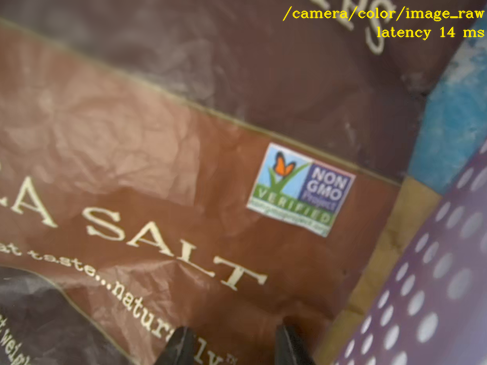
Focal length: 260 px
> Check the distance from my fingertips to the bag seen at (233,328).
The distance from the fingertips to the bag seen at (233,328) is 0.7cm.
